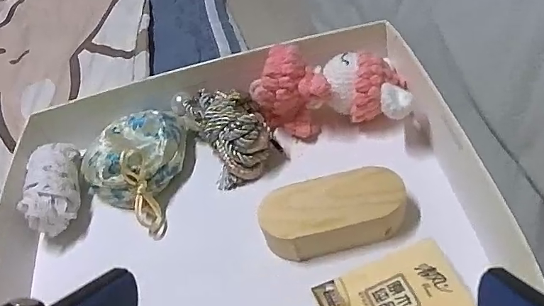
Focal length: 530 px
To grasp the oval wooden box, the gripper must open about 48 millimetres.
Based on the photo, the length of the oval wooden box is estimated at 91 millimetres.
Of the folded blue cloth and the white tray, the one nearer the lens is the white tray.
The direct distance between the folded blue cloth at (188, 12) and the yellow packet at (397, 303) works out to 423 millimetres.
